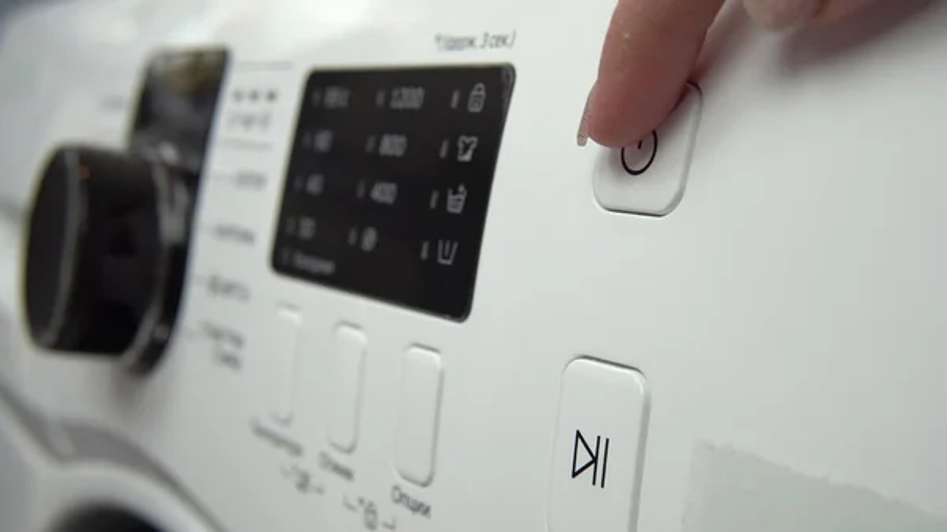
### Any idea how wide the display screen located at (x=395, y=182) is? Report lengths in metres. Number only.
0.047

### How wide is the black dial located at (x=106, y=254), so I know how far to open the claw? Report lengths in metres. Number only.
0.049

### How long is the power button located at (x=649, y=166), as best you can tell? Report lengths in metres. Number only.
0.024

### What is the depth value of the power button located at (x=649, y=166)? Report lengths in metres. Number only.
0.236

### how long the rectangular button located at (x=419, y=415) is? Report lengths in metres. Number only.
0.025

